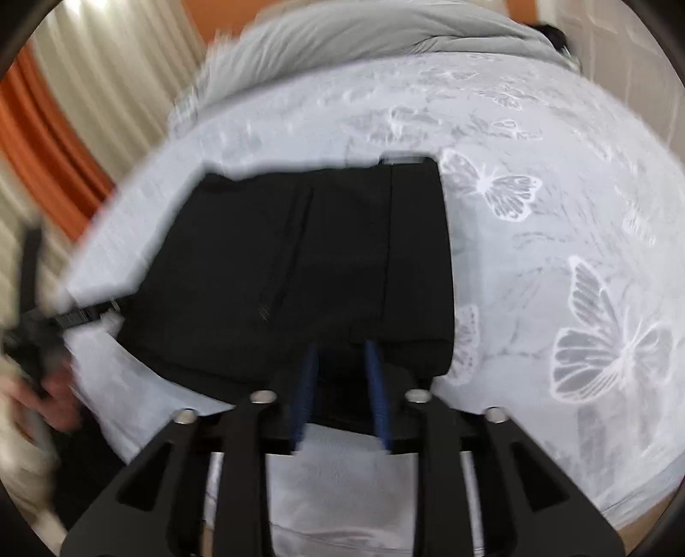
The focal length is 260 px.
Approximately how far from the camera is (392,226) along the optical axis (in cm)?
16.4

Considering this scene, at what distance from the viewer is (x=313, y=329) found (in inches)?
5.62

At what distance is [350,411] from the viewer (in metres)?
0.122

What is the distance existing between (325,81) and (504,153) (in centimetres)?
57.0

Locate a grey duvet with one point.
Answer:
(364, 38)

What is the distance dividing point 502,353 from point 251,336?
0.499ft

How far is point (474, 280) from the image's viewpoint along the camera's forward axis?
0.160 metres

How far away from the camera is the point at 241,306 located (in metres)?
0.169

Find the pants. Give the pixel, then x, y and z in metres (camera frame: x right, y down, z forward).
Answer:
(299, 266), at (-0.027, -0.008, 0.172)

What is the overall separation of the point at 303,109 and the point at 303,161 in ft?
0.781

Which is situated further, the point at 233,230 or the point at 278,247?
the point at 233,230

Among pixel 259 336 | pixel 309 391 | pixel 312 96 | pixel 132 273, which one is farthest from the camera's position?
pixel 312 96

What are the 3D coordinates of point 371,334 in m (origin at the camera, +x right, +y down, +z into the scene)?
(0.015, 0.028, 0.128)

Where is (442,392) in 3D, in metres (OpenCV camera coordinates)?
(0.057, 0.063, 0.129)

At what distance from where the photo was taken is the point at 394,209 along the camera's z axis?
0.172 m

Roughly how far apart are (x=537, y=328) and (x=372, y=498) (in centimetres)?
14.0

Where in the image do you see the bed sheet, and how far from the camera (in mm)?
(556,256), 148 mm

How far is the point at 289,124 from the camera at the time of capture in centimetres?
40.5

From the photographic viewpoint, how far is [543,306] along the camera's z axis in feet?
0.440

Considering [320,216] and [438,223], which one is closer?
[438,223]
